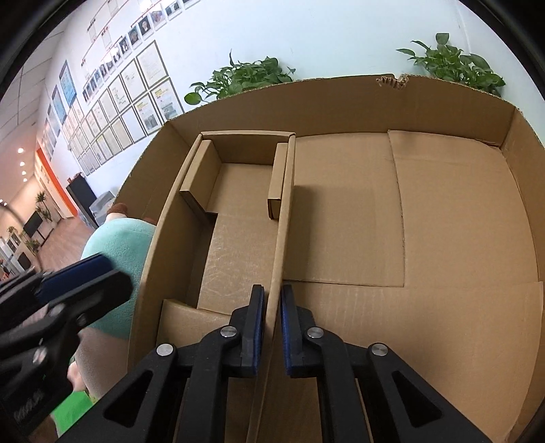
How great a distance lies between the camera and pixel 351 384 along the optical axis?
0.171ft

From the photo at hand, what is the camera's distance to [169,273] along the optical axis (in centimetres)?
14.3

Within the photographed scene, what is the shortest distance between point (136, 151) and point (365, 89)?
6.481 ft

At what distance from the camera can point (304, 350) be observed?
0.075 metres

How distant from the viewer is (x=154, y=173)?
0.242m

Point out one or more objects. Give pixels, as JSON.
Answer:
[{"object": "plush", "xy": [116, 245]}]

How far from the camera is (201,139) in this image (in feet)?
0.569

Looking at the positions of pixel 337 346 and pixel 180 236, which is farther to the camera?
pixel 180 236

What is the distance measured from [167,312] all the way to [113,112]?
6.997 ft

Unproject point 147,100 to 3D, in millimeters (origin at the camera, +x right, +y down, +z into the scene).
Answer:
(-927, -1003, 1107)

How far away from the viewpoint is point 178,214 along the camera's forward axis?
0.154m

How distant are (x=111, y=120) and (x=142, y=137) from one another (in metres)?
0.516

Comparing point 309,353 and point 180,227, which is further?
point 180,227

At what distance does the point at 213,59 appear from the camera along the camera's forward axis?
0.806 m

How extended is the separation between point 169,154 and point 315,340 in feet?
0.993

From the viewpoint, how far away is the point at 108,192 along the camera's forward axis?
2.035m

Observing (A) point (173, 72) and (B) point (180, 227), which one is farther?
(A) point (173, 72)

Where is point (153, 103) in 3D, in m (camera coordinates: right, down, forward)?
(-0.868, -0.958, 1.122)
